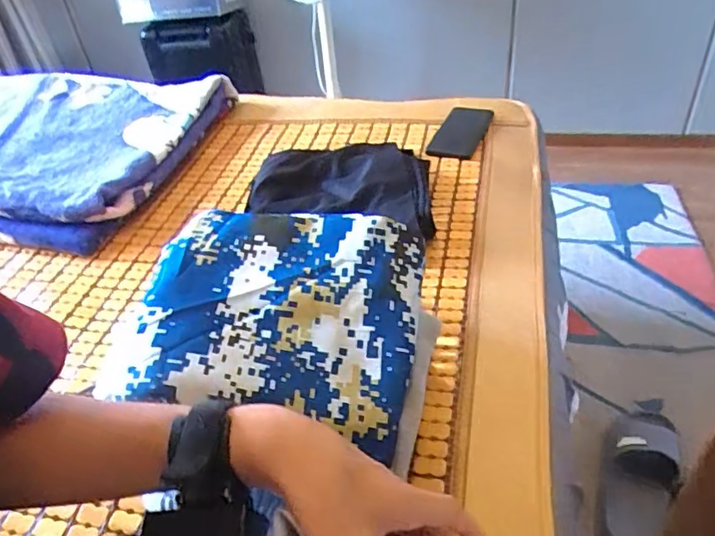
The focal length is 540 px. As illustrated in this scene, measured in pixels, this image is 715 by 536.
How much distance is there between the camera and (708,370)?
1.169 meters

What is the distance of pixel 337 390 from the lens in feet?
1.353

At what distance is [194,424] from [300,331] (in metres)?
0.136

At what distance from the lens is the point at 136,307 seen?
0.706m

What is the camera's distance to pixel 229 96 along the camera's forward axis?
1.111 metres

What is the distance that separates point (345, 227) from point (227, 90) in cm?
72.0

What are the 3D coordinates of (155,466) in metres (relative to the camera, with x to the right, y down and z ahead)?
(-0.121, 0.119, 0.321)

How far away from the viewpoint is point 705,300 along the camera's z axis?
54.14 inches

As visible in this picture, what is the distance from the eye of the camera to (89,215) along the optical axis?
76.5cm

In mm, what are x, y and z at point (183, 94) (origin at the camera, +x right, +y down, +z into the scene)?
(-334, -333, 1035)

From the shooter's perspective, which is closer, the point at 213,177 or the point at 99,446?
the point at 99,446

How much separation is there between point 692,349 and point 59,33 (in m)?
2.431

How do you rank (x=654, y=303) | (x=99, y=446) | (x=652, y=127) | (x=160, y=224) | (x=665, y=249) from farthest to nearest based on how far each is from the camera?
(x=652, y=127) > (x=665, y=249) > (x=654, y=303) > (x=160, y=224) > (x=99, y=446)

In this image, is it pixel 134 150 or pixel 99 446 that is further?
pixel 134 150

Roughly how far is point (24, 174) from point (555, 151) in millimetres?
1800

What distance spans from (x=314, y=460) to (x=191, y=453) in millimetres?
73

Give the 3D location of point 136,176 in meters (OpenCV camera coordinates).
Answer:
(-0.348, -0.144, 0.848)

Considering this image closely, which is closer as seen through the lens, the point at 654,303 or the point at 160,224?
the point at 160,224

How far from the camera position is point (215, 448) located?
0.318 meters

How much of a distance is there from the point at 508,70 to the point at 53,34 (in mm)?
1779

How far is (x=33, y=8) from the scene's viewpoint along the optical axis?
82.79 inches

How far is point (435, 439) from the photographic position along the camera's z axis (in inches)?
19.54

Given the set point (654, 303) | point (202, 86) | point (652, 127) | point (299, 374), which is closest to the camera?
point (299, 374)
